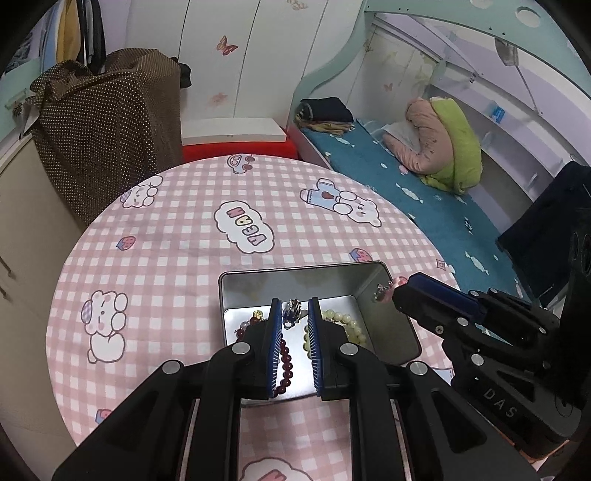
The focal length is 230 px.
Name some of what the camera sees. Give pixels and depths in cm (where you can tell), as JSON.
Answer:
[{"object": "pink checked tablecloth", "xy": [177, 259], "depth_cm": 23.1}, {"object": "open metal tin", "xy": [369, 296]}, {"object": "dark red bead bracelet", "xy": [286, 365]}, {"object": "small silvery trinket", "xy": [293, 310], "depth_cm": 13.1}]

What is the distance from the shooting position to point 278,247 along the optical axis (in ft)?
0.90

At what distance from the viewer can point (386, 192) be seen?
1.00 m

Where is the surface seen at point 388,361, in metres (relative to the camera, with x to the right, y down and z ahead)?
(0.087, 0.107, 0.186)

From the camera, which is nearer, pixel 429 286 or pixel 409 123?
pixel 429 286

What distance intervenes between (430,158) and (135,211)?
1.43 meters

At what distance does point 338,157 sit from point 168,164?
0.81 meters

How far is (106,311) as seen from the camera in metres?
0.17

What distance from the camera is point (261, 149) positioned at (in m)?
1.20

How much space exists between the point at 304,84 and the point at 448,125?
3.164 feet

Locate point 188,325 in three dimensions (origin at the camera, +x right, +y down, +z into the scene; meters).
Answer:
(-0.102, 0.073, 0.189)

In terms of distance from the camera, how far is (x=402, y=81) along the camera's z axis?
52.97 inches

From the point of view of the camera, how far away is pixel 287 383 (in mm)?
176

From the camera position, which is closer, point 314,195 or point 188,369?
point 188,369

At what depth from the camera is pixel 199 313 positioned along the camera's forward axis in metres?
0.20

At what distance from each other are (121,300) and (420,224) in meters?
1.04

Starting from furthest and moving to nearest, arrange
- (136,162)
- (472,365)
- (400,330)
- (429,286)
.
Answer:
(136,162)
(400,330)
(429,286)
(472,365)

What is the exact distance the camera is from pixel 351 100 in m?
1.42
